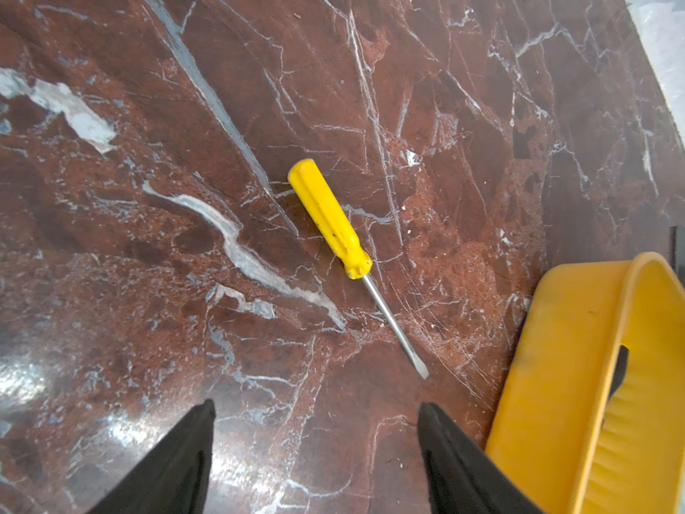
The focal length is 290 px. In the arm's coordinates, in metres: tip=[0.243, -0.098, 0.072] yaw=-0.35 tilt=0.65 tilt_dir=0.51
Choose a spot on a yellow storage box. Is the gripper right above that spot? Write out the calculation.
Yellow storage box: at (591, 454)
Where the gripper would land: (260, 359)
Gap right in the picture ≈ 0.181 m
Gap up in the picture ≈ -0.061 m
Picture right, in the arm's axes = (cos(yaw), sin(yaw)) = (cos(-0.35), sin(-0.35)) = (0.939, -0.343)
Picture up, in the arm's axes = (-sin(yaw), cos(yaw)) = (0.343, 0.939)
Move = gap right * picture right + gap up * picture up = 0.181 * (0.939, -0.343) + (-0.061) * (0.343, 0.939) = (0.149, -0.119) m
Target = tip + move = (0.243, -0.098) + (0.149, -0.119) = (0.392, -0.217) m
Distance to move = sqrt(0.149^2 + (-0.119)^2) = 0.191 m
Lined up (within 0.02 m)? 0.191 >= 0.02, so no
